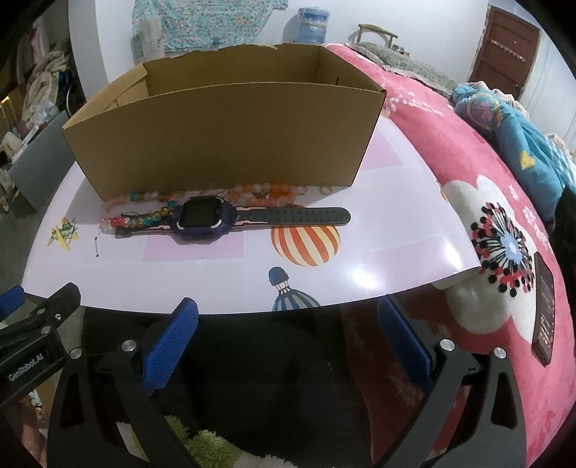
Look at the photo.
- Looking at this photo, is pixel (303, 48) or pixel (300, 251) farther from where the picture was taken?
A: pixel (303, 48)
B: pixel (300, 251)
- A
- Can you tell how far the mat at (360, 259) is from the camera?
A: 0.09 m
B: 0.19 m
C: 0.26 m
D: 0.13 m
- B
- what is distance of the cardboard box at (223, 137) to the camera
A: 0.11 m
B: 0.16 m
- B
- Depth estimate for pixel (405, 214), please.
A: 0.35 m
B: 0.21 m
- B
